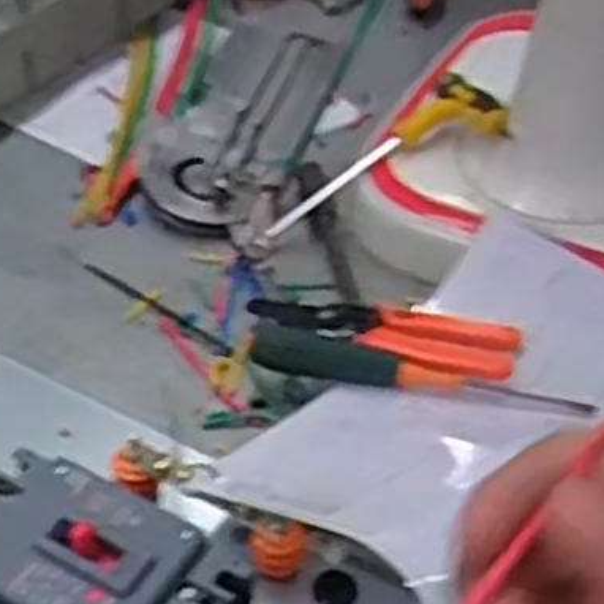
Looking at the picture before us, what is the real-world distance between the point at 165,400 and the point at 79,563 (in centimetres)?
18.7

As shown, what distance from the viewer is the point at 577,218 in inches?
27.90

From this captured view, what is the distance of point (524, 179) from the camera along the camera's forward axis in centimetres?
71.5

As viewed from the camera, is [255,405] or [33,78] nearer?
[255,405]

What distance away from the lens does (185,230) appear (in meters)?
0.758

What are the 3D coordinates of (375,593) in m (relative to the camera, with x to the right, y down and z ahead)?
(0.036, 0.140, 0.548)

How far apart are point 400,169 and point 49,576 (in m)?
0.382

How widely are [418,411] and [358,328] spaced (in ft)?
0.216

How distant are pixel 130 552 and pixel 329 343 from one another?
0.663 ft

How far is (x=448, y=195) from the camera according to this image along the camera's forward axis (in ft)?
2.425

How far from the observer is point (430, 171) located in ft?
2.438

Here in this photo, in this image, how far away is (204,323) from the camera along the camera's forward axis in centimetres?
69.7

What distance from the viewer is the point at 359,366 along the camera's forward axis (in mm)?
639

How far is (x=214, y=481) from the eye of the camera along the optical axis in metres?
0.550

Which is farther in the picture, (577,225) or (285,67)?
(285,67)

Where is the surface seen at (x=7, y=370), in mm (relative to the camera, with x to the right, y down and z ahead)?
(-168, 39, 645)

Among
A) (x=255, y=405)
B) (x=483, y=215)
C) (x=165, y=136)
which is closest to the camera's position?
(x=255, y=405)

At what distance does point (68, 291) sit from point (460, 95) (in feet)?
0.893

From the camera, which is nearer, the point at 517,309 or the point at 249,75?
the point at 517,309

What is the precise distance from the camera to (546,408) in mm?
637

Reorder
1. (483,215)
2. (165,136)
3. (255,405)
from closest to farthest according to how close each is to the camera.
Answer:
(255,405) → (483,215) → (165,136)

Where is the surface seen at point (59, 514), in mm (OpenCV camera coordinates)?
(-106, 93, 492)

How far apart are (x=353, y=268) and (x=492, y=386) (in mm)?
142
